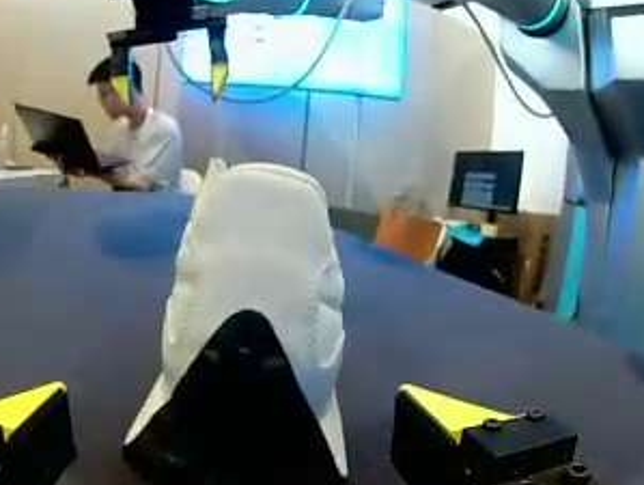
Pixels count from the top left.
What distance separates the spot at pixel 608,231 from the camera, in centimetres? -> About 67.3cm
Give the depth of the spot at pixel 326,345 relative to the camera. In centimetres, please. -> About 15.5cm
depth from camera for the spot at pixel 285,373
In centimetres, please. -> About 13.8cm
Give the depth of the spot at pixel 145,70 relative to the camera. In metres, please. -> About 2.131m
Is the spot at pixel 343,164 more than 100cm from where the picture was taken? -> Yes
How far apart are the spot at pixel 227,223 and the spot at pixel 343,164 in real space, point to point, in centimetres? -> About 221.3cm
